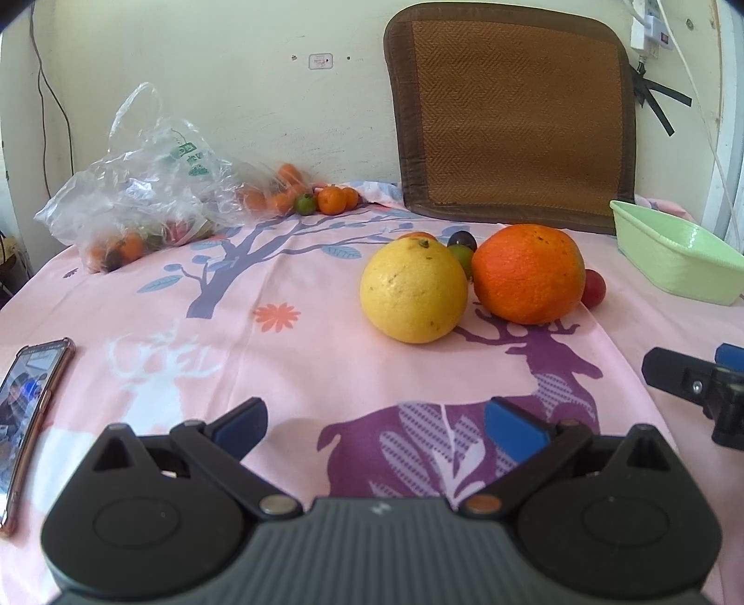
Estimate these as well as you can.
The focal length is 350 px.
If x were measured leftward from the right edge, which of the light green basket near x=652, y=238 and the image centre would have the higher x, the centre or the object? The centre
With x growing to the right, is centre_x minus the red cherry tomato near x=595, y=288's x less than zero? Yes
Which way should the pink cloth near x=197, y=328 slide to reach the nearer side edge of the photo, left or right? Left
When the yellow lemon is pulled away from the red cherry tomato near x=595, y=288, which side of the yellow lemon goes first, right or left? Left
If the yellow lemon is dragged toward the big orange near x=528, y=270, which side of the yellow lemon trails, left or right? Left
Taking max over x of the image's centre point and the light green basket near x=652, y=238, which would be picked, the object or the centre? The object
